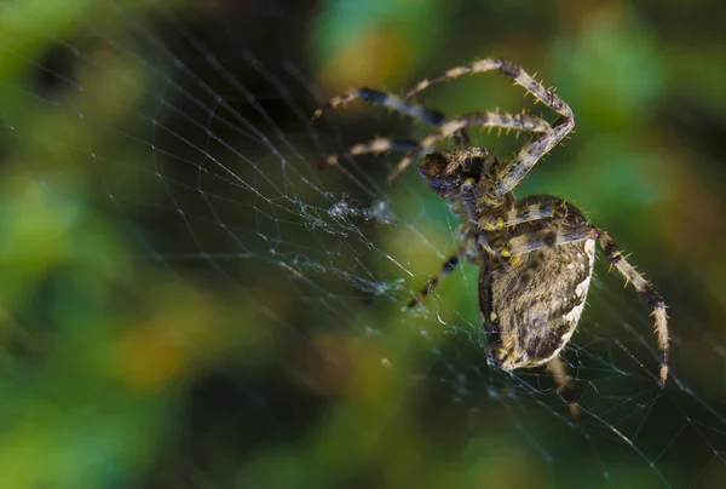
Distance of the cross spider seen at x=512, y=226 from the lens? 75 millimeters
